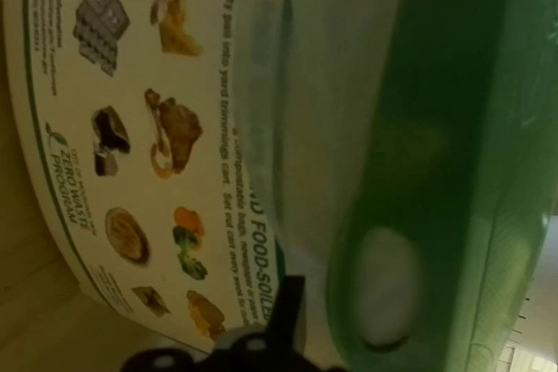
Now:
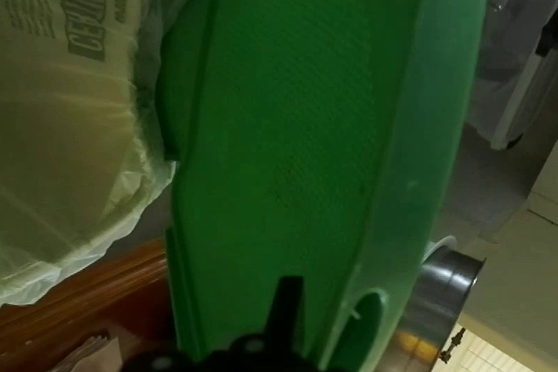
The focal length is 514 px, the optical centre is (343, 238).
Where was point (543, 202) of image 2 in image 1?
out of view
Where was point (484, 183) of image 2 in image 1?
hidden
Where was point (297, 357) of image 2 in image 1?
on the gripper
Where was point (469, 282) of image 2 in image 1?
out of view
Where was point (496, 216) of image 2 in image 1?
out of view
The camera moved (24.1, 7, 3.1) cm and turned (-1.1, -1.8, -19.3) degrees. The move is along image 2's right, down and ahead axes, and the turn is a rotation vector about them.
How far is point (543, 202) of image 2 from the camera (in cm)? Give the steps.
Match in image 1: out of view, so can't triangulate
Depth: about 119.5 cm
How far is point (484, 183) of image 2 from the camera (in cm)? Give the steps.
Match in image 1: hidden, so can't triangulate
Depth: about 122.6 cm
